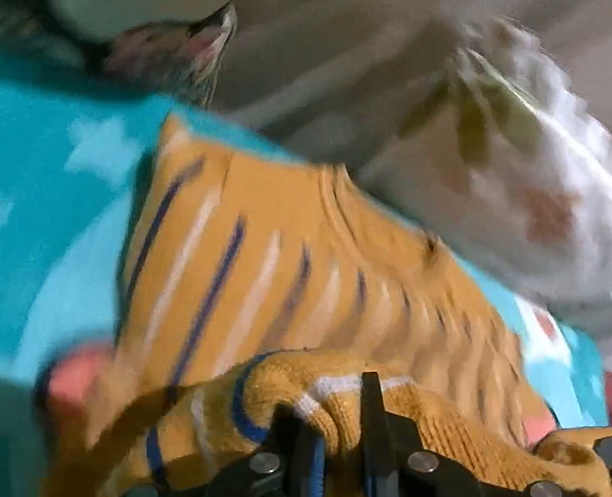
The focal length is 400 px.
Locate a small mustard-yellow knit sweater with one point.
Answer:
[284,262]

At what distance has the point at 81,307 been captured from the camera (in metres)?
0.204

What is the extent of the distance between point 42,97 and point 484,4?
33.0cm

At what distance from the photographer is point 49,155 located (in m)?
0.228

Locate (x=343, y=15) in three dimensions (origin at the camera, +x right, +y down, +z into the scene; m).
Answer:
(0.024, -0.175, 0.261)

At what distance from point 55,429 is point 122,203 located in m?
0.149

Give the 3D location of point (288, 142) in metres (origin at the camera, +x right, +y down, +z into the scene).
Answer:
(-0.019, -0.105, 0.385)

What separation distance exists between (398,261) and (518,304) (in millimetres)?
250

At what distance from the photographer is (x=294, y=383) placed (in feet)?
0.345

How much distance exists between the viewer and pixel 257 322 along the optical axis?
9.08 inches

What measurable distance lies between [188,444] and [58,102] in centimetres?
26.7

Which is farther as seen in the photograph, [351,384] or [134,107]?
[134,107]

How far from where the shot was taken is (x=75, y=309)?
0.661 ft

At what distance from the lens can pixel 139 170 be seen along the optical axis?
0.869 feet

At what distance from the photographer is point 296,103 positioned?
13.54 inches

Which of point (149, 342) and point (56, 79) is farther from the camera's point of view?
point (56, 79)

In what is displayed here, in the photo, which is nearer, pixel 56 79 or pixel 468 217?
pixel 56 79

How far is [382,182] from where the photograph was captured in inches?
14.34
